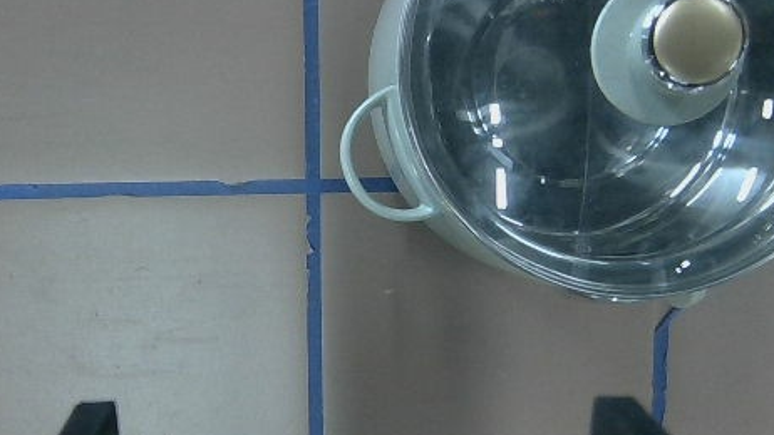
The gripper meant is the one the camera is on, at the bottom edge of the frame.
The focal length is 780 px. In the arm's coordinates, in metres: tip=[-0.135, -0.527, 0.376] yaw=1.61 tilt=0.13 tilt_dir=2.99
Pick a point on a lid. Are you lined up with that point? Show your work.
Lid: pixel (608, 82)
Spot straight below the gripper: (313, 245)
Error right in the picture ≈ 0.132 m
Error up in the picture ≈ 0.088 m
Picture right, in the arm's axes = (cos(yaw), sin(yaw)) = (cos(1.61), sin(1.61)) = (-0.039, 0.999)
Picture up, in the arm's axes = (-sin(yaw), cos(yaw)) = (-0.999, -0.039)
Move = error right × picture right + error up × picture up = 0.132 × (-0.039, 0.999) + 0.088 × (-0.999, -0.039) = (-0.093, 0.128) m
New position = tip + move = (-0.135, -0.527) + (-0.093, 0.128) = (-0.228, -0.399) m
Distance to move = √((-0.093)² + 0.128²) = 0.158 m
Lined up (within 0.02 m)? 0.158 ≥ 0.02, so no
